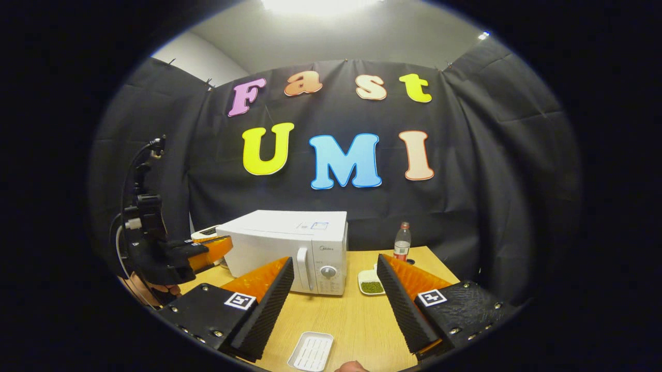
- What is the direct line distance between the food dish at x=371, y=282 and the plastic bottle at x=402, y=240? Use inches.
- approx. 8 in
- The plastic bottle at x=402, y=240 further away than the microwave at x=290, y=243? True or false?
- true
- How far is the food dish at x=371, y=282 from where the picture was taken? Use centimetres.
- approx. 47 cm
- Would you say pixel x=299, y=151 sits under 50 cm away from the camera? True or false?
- false
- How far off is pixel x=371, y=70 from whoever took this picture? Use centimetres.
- approx. 81 cm
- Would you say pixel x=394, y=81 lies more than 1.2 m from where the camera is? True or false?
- false
